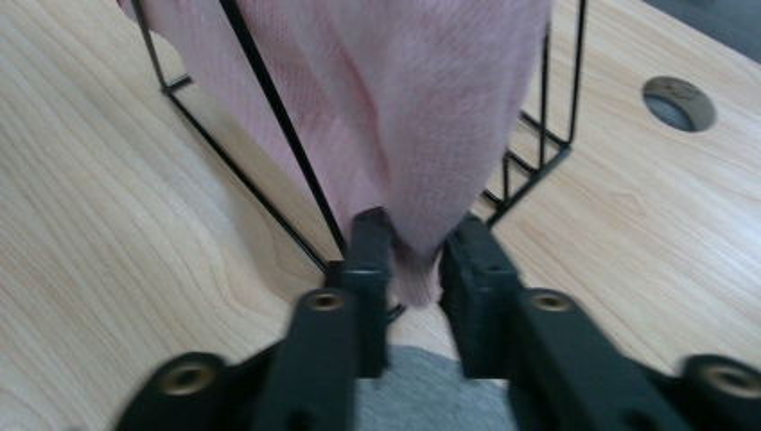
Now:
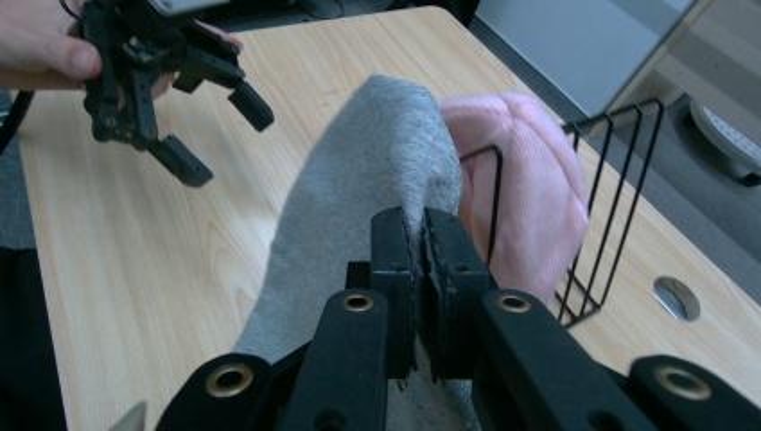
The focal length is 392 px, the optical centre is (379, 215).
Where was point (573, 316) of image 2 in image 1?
[530, 171]
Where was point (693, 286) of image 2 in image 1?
[699, 81]
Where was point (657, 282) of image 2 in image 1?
[646, 89]
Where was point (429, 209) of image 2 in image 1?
moved
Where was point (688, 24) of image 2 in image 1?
out of view
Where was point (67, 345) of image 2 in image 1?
out of view
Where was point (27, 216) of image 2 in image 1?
out of view
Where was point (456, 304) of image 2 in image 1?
on the gripper
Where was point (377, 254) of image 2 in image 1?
on the gripper
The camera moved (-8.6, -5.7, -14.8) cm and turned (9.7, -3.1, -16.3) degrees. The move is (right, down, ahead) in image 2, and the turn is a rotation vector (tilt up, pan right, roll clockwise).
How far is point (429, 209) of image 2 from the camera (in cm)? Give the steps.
Match in image 1: it moved, so can't triangulate
Estimated depth ~ 11.4 cm
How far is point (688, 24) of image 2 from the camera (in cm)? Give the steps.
Match in image 1: out of view, so can't triangulate
Estimated depth ~ 112.3 cm
